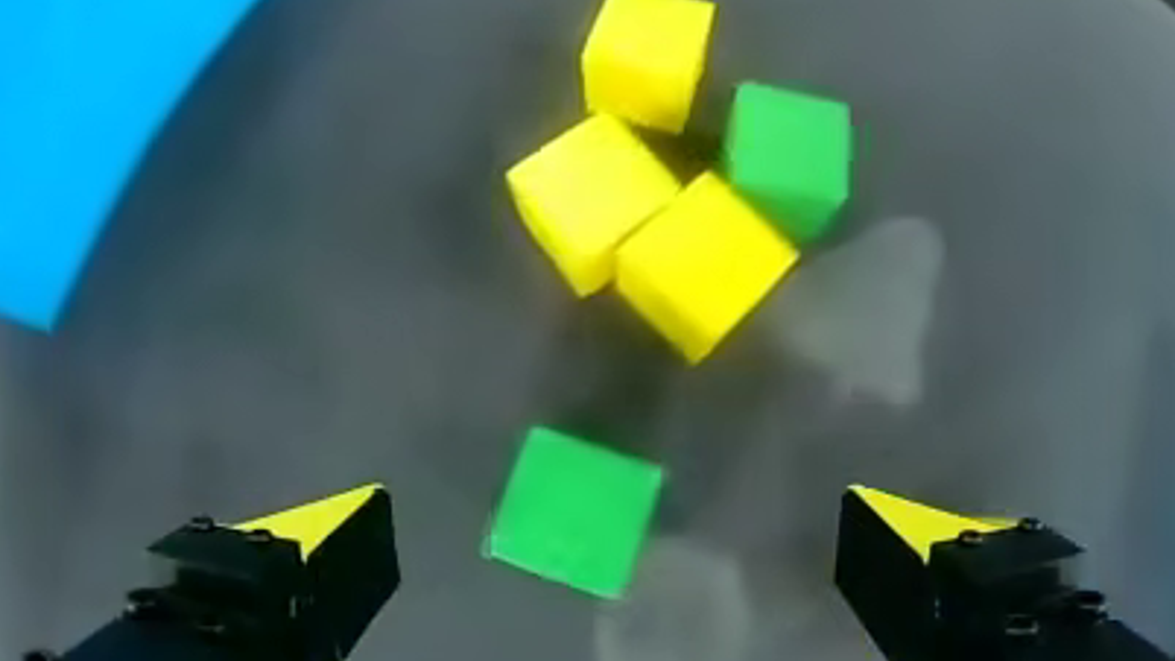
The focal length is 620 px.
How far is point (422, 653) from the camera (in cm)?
13.1
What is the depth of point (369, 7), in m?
0.194
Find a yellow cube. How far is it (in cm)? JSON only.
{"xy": [708, 258], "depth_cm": 13.6}
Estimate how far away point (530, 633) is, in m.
0.135
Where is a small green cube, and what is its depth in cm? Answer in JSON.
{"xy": [577, 504], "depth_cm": 12.0}
